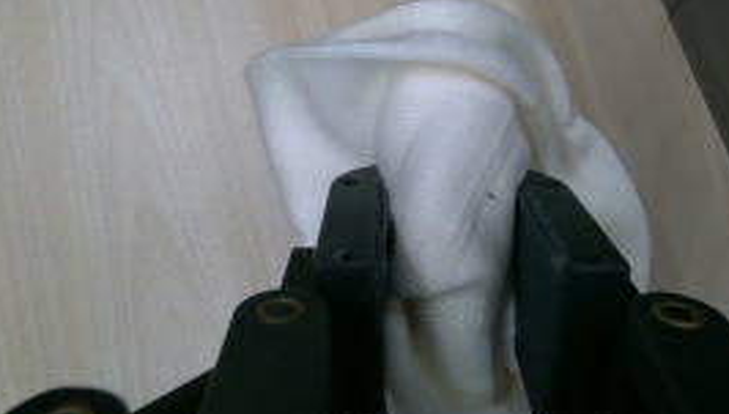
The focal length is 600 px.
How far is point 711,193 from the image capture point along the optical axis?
190 mm

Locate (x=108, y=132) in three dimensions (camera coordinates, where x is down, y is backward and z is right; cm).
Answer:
(-2.6, -21.2, -9.0)

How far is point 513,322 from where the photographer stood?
0.314ft

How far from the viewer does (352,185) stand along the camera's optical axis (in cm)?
9.6

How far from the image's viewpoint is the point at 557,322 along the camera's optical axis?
2.92 inches

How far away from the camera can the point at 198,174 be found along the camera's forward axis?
207 millimetres

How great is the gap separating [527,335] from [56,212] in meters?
0.182

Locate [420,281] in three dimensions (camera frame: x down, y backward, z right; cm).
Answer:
(1.1, -9.2, 0.9)

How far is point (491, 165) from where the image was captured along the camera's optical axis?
94 millimetres

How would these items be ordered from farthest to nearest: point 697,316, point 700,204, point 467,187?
point 700,204, point 467,187, point 697,316

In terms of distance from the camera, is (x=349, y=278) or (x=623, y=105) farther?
(x=623, y=105)

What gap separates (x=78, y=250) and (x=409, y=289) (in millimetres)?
158

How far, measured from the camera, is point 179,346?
0.204m

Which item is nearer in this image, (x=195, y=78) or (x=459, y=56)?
(x=459, y=56)

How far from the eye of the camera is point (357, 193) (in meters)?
0.092

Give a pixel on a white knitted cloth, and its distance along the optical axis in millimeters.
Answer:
(450, 182), 92 millimeters
